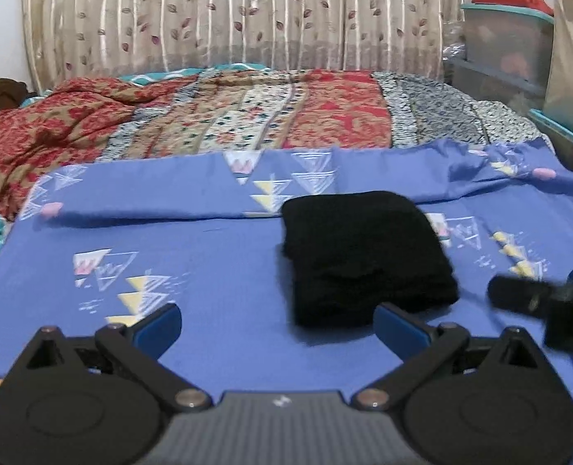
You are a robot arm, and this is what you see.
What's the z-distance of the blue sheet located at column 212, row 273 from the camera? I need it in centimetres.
roughly 42.1 cm
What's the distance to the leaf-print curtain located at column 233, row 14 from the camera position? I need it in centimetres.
roughly 99.7 cm
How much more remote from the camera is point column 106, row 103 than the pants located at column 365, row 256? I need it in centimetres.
roughly 40.5 cm
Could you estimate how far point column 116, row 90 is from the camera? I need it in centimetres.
roughly 90.4 cm
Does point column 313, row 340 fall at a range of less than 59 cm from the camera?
yep
